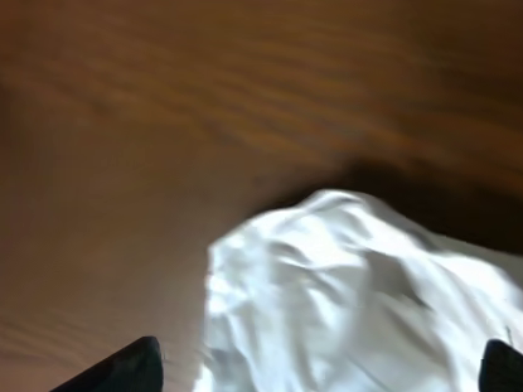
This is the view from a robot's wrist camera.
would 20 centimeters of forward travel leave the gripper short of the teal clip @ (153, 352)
I can't tell, because I don't see any teal clip.

Can you see a white cloth?
Yes

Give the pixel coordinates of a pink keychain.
There isn't a pink keychain in this view.

